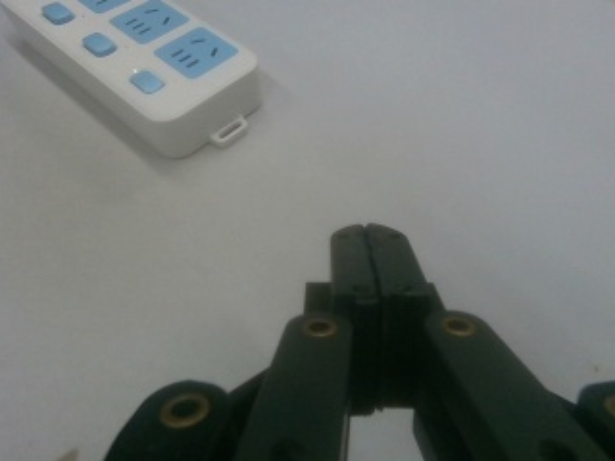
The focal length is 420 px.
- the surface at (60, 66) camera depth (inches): 10.0
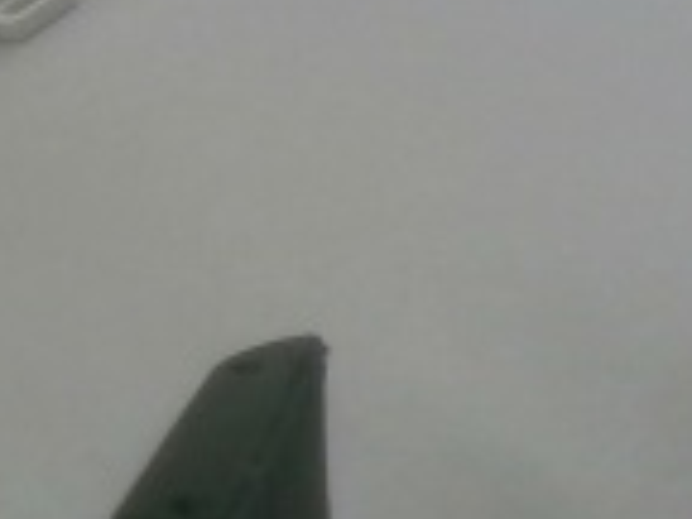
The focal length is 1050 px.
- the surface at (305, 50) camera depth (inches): 9.3
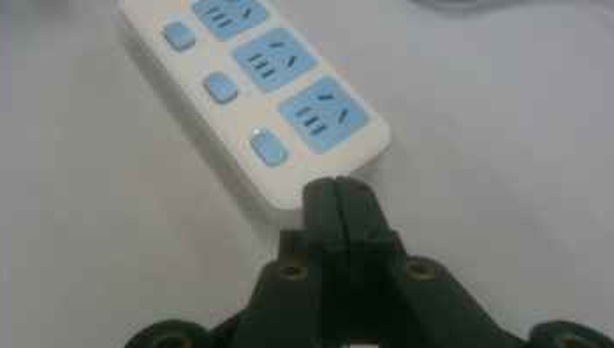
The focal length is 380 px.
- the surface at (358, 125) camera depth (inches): 7.3
